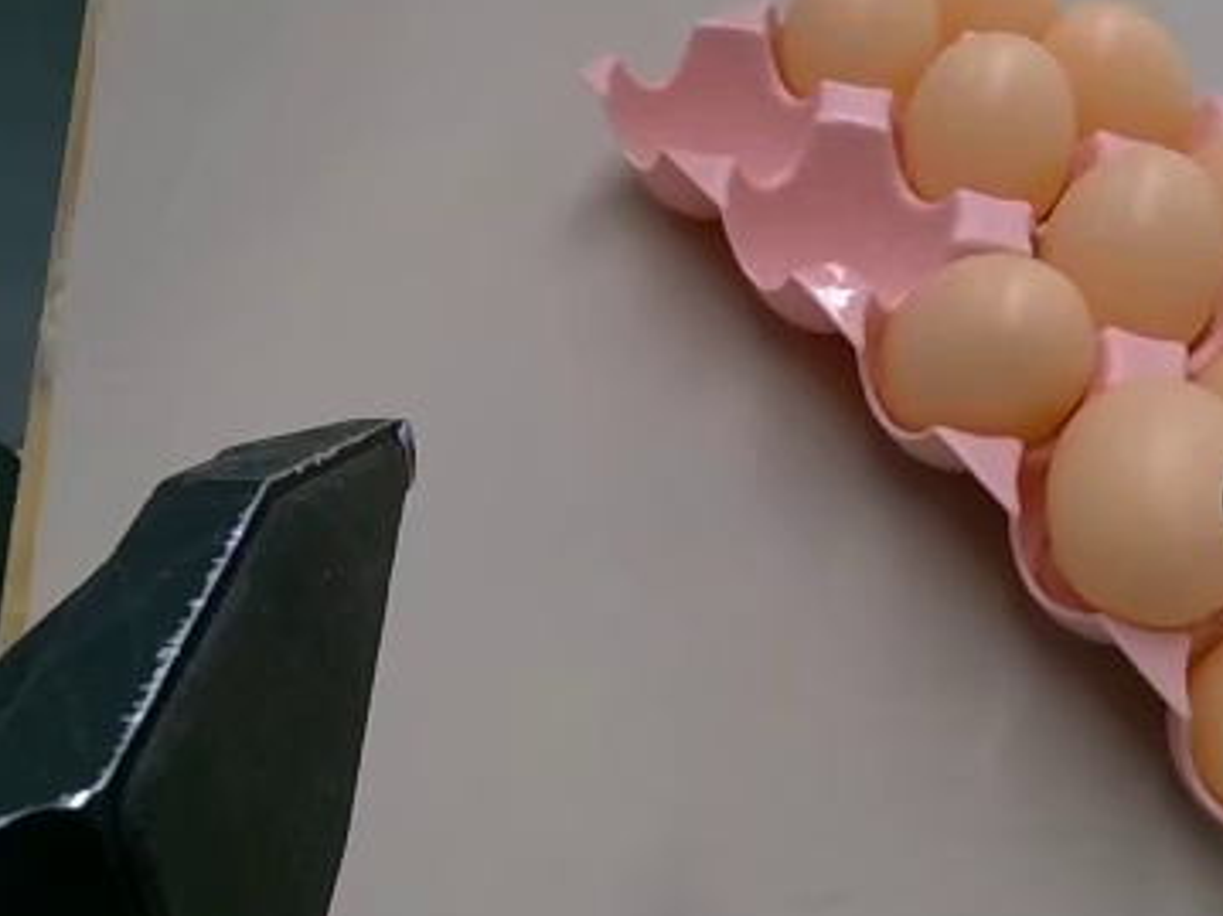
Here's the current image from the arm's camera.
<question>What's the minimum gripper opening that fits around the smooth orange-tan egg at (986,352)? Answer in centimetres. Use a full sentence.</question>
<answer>From the image, the width of the smooth orange-tan egg at (986,352) is estimated at 4.2 cm.</answer>
